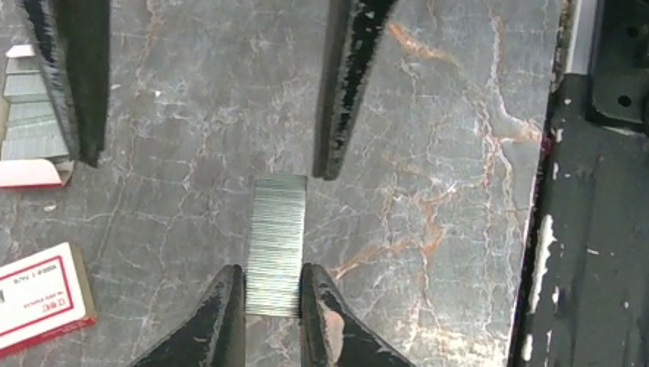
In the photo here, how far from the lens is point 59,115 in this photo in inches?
5.07

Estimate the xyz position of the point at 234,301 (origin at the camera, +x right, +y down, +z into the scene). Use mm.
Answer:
(-17, 22, 117)

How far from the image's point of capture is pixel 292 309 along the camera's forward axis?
0.436 feet

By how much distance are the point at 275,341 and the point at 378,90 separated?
5.31 inches

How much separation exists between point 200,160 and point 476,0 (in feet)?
0.553

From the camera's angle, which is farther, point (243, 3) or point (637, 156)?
point (243, 3)

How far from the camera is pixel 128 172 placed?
31.2cm

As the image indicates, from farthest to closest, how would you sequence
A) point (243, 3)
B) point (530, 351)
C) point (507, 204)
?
point (243, 3), point (507, 204), point (530, 351)

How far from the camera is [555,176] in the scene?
0.304 m

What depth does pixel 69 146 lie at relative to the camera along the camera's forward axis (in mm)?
134

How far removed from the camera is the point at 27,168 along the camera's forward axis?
0.960 feet

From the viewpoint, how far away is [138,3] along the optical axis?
35.3 cm

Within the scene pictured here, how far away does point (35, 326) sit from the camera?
0.267 m

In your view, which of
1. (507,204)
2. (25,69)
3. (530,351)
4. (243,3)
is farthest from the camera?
(243,3)

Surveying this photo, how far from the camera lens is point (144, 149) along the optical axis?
0.317 m

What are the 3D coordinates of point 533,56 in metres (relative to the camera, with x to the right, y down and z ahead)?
(0.105, -0.064, 0.330)

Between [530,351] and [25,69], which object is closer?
[530,351]

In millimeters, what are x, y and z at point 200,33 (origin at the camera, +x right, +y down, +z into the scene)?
(-68, -82, 343)

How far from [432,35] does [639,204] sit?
12.9cm

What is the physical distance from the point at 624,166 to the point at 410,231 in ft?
0.341

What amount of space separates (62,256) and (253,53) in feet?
0.465

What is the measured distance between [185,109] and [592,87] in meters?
0.200

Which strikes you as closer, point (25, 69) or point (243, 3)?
point (25, 69)
